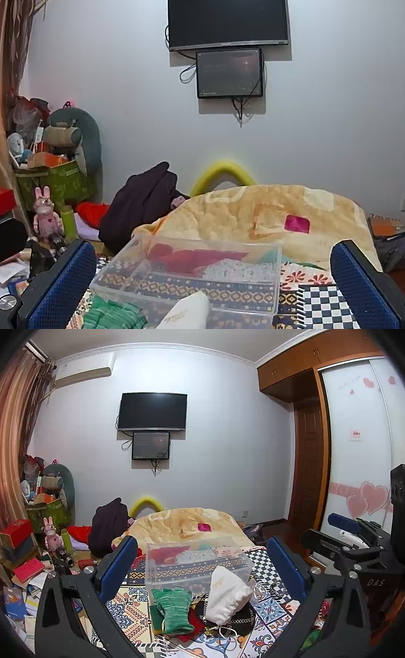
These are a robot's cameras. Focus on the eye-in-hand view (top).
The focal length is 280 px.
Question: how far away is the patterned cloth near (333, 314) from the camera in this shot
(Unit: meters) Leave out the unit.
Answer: 0.34

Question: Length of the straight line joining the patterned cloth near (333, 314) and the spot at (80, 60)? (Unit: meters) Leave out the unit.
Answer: 2.14

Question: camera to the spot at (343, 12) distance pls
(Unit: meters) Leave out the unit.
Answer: 1.38

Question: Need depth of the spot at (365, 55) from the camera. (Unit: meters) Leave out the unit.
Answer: 1.41

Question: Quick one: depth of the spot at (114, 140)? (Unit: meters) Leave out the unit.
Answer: 1.94

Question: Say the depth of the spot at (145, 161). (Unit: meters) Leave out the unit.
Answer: 1.91

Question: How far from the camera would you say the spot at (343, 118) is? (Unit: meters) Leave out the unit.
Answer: 1.54

